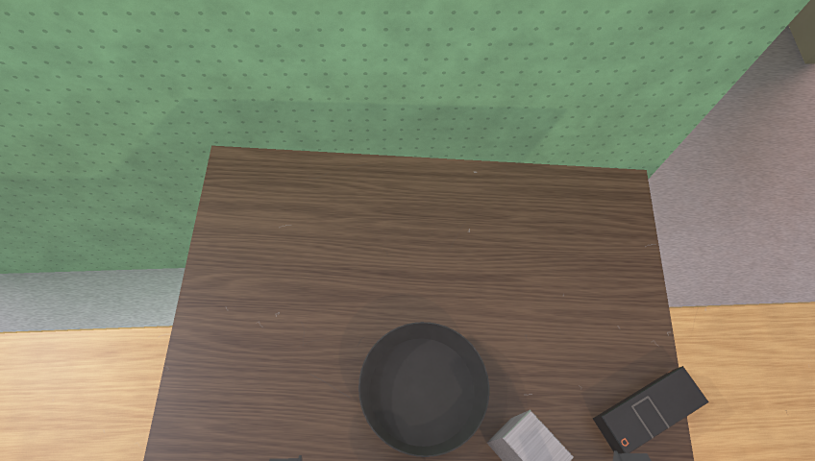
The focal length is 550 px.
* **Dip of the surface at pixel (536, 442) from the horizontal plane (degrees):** 0 deg
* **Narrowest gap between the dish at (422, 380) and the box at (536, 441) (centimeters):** 1.6 centimeters
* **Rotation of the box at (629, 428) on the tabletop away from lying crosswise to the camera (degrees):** 28 deg
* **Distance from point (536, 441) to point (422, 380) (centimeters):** 12.1 centimeters
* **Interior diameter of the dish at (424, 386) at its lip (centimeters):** 11.3 centimeters
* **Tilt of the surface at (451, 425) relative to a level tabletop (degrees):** 0 deg
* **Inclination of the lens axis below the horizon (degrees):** 66 deg
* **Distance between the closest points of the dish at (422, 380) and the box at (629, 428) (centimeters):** 10.3 centimeters
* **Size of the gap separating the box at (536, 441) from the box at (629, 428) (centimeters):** 5.6 centimeters
